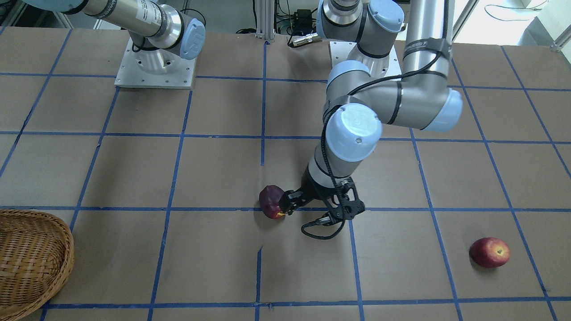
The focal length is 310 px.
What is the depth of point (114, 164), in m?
0.902
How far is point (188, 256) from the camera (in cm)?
78.1
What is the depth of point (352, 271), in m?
0.781
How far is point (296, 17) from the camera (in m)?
2.233
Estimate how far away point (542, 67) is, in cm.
118.5
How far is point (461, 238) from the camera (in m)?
0.837
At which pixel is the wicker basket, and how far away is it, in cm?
(37, 260), 74.0 cm
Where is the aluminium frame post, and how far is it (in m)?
(265, 8), 1.088 m
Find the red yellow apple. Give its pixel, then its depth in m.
(485, 251), 0.766 m
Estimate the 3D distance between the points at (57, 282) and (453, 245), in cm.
96.1
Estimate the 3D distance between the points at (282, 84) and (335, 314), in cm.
74.0
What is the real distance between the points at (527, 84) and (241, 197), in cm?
112.6
